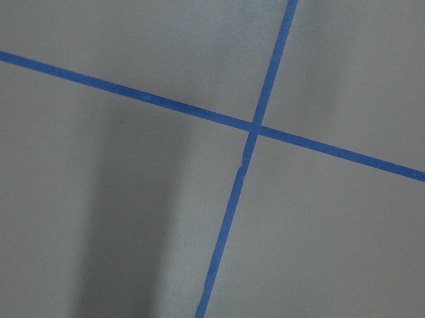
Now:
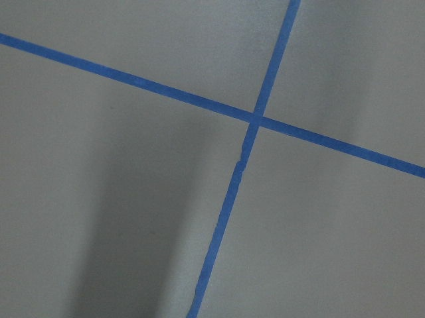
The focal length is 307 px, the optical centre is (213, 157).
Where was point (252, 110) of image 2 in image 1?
[251, 120]
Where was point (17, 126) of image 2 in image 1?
[32, 141]
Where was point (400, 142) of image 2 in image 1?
[386, 145]
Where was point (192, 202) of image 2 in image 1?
[199, 206]
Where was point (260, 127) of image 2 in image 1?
[259, 135]
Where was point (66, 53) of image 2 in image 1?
[75, 72]
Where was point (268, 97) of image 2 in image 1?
[265, 107]
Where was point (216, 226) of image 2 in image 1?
[221, 226]
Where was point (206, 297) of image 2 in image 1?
[214, 290]
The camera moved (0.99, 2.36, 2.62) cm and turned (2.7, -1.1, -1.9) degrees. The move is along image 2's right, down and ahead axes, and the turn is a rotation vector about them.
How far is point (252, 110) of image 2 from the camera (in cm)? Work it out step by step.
Match in image 1: (251, 120)
Lens distortion: small
Without the rotation = (251, 120) rotated by (-2.7, 1.1, 1.9) degrees = (258, 136)
Parallax in y = 136 - 110 = 26 px
Pixels from centre = 136 - 157 = -21 px
Depth = (focal length · move down - pixels from centre · move ahead) / parallax = (307 · 2.36 - (-21) · 2.62) / 26 = (724.52 - (-55.02)) / 26 = 779.54 / 26 = 30.0 cm
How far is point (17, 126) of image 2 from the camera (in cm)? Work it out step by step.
Match in image 1: (32, 141)
Lens distortion: small
Without the rotation = (32, 141) rotated by (-2.7, 1.1, 1.9) degrees = (41, 150)
Parallax in x = 41 - 17 = 24 px
Pixels from centre = 41 - 213 = -172 px
Depth = (focal length · move right - pixels from centre · move ahead) / parallax = (307 · 0.99 - (-172) · 2.62) / 24 = (303.93 - (-450.64)) / 24 = 754.57 / 24 = 31.4 cm
